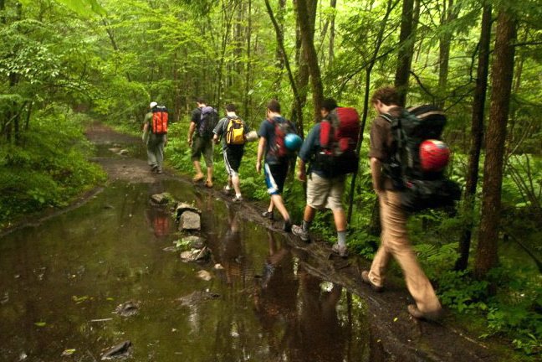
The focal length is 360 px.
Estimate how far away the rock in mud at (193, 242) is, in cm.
629.7
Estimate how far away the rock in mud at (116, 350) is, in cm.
350.8
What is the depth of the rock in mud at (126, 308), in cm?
428.1
